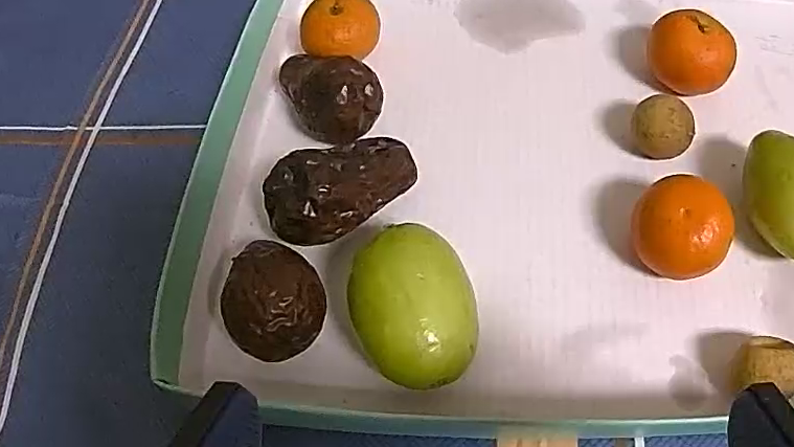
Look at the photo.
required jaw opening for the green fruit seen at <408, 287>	4 cm.
